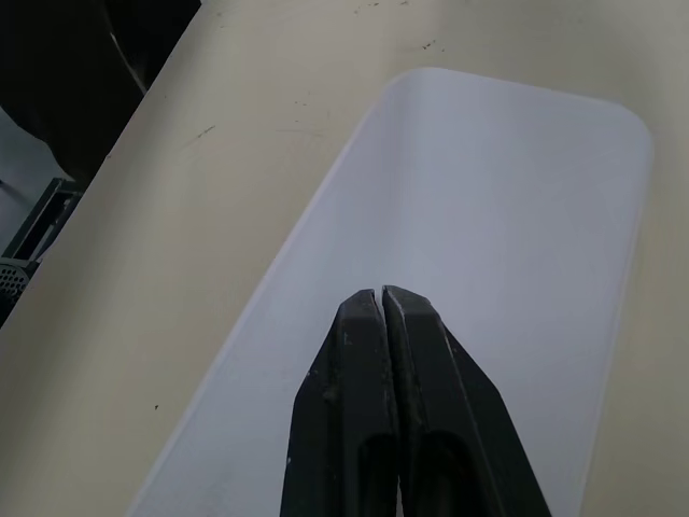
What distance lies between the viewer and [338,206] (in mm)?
130

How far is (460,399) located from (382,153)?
9.2cm

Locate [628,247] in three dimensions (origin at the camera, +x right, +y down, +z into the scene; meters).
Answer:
(0.073, -0.003, 0.107)

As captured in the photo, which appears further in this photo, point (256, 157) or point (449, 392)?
point (256, 157)

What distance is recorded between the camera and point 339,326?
0.249 feet

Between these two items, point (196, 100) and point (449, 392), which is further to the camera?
point (196, 100)

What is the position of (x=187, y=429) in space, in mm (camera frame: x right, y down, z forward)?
(-35, 40, 98)

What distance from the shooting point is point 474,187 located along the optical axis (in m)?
0.121

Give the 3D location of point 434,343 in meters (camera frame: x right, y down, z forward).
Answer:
(0.016, 0.014, 0.070)

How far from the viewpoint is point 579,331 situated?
3.87 inches

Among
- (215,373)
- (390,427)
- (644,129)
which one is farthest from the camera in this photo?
(644,129)

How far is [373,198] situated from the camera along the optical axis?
124mm

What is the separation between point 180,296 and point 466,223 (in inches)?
3.46

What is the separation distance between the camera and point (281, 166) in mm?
154

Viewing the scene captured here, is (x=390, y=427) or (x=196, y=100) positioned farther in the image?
(x=196, y=100)

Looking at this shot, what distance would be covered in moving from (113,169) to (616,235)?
179 mm

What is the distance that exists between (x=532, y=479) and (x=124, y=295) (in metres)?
0.128

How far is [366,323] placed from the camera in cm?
7.6

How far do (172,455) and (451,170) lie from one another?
104mm

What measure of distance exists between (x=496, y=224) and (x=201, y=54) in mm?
167

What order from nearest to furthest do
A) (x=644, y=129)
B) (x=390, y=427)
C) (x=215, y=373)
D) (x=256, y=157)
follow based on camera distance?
(x=390, y=427), (x=215, y=373), (x=644, y=129), (x=256, y=157)

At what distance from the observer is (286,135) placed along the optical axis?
164 millimetres

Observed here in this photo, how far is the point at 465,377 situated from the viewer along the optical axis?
0.066 meters
